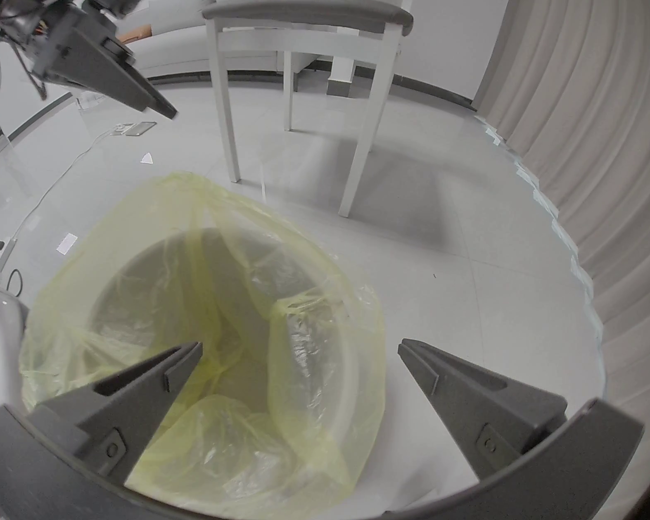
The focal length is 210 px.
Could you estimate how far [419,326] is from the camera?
1.381ft

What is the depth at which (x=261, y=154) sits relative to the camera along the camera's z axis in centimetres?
64.8

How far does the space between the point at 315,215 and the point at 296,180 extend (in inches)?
5.75

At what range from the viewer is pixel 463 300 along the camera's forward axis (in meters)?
0.465

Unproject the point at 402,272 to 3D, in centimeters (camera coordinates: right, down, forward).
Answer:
(17.7, 3.0, 48.2)

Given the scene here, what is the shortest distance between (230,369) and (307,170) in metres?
0.568

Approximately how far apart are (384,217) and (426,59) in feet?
5.952

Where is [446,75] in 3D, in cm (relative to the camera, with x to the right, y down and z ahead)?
(111.3, -153.5, 133.0)

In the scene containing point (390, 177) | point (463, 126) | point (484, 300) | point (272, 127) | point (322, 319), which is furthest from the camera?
point (463, 126)

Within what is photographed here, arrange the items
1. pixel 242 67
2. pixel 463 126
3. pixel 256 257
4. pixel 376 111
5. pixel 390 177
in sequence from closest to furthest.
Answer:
pixel 256 257
pixel 376 111
pixel 390 177
pixel 242 67
pixel 463 126

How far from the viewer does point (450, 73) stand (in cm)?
129.8

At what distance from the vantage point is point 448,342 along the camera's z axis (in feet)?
1.343

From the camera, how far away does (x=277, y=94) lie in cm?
100.2

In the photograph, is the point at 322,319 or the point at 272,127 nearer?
the point at 322,319

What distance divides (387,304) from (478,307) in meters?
0.246

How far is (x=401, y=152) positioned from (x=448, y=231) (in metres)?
0.404

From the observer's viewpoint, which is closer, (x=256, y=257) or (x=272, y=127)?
(x=256, y=257)

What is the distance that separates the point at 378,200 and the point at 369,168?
0.164 meters

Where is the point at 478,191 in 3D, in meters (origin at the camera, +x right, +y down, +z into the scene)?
(0.607, -0.249, 0.723)

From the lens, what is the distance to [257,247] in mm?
182

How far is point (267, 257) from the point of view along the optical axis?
18.3 cm

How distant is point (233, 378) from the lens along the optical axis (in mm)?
308
